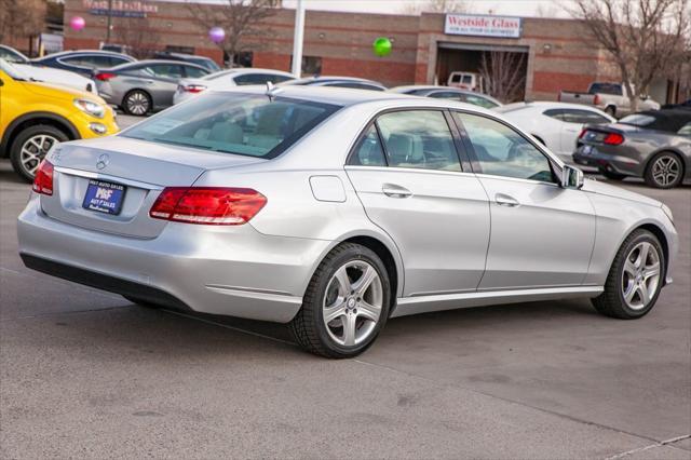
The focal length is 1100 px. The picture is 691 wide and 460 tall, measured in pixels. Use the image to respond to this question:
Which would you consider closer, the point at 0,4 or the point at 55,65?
the point at 55,65

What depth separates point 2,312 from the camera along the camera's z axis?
6.56m

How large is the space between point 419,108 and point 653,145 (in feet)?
43.1

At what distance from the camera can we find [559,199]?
7172mm

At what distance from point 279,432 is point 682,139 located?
51.5 ft

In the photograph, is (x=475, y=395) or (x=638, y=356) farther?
(x=638, y=356)

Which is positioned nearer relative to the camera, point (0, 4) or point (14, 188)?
point (14, 188)

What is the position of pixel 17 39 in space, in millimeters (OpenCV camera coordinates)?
(-22418, -13037, 74938)

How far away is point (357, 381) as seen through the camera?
5637mm

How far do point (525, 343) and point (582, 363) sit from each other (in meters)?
0.51

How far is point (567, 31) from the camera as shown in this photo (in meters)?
59.6

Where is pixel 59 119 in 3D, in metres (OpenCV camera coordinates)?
(-3.25, -1.26, 12.47)

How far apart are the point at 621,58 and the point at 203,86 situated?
16490 mm

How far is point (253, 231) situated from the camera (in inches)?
216

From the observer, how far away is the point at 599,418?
5.27 metres

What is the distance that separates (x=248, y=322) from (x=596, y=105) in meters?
40.9

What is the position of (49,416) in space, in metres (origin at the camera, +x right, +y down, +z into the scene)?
(-1.28, 0.81, 4.74)

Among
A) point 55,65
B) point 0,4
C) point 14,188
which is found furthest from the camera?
point 0,4

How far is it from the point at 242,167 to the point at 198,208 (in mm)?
355

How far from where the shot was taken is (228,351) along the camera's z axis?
6.09 m

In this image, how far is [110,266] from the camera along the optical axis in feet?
18.3

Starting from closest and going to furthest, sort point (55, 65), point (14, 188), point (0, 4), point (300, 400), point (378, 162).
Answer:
point (300, 400)
point (378, 162)
point (14, 188)
point (55, 65)
point (0, 4)

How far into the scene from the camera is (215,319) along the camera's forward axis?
22.0 ft
